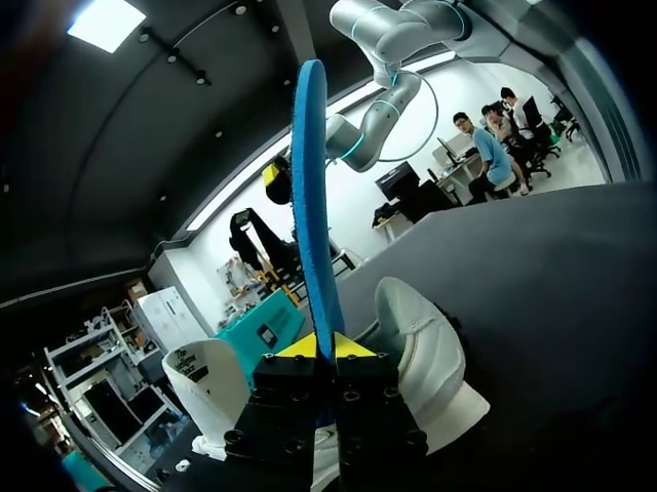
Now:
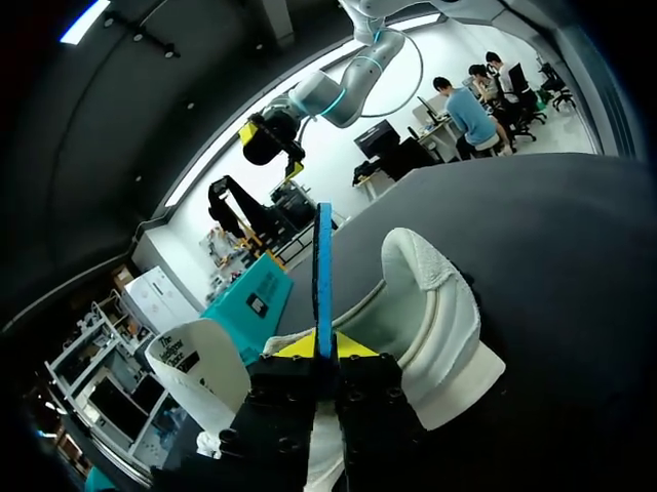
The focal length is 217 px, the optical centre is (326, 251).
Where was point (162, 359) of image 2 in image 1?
[176, 368]
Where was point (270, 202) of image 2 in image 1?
[290, 238]
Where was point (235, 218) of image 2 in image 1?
[255, 251]
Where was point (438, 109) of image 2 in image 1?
[458, 149]
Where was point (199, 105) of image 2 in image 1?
[228, 134]
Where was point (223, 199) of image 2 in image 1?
[244, 231]
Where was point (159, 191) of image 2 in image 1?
[182, 213]
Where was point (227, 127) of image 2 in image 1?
[253, 159]
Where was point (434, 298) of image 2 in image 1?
[412, 342]
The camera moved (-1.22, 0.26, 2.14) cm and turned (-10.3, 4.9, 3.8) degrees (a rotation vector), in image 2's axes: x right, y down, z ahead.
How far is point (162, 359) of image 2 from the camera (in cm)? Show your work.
Same point in image 1: (176, 368)
Lens distortion: too large to triangulate
Depth: about 7.9 cm
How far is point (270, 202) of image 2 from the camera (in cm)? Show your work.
Same point in image 1: (290, 238)
Lens distortion: small
With the camera's turn undone = (290, 238) rotated by (10.3, -4.9, -3.8) degrees = (267, 201)
Parallax in x = 267 - 270 = -3 px, too small to triangulate
Depth: about 304.0 cm
